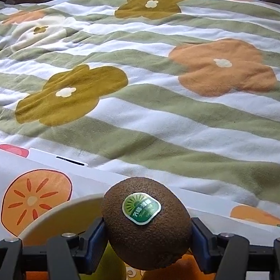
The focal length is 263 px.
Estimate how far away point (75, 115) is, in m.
0.565
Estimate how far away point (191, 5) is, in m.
0.836
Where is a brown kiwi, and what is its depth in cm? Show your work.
Position in the image: (147, 222)
Opposite edges: (109, 241), (182, 204)
Span in pixels = √((182 - 109)² + (241 - 204)²) = 82 px
True span ≈ 4.1 cm
Depth = focal length × true span / span in pixels = 263 × 4.1 / 82 = 13.1 cm
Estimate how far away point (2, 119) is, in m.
0.650
